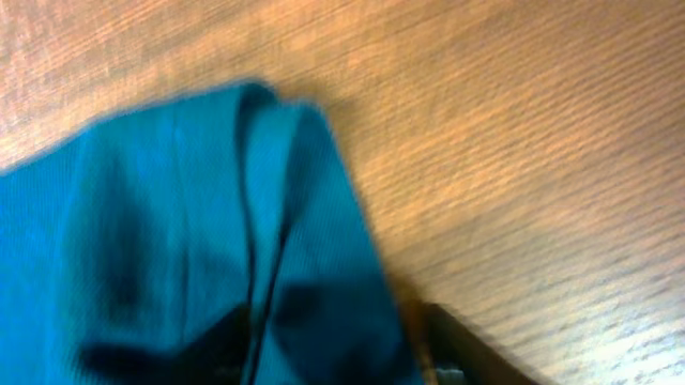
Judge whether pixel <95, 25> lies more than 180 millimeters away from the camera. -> no
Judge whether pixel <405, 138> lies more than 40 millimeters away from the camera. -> yes
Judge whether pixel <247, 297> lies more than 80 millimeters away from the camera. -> yes
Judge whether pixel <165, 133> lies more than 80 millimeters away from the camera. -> yes
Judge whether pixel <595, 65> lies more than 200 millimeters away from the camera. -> no
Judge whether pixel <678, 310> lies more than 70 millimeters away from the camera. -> yes
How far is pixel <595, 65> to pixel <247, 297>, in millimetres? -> 125 millimeters
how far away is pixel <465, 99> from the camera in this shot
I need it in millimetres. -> 104 millimeters
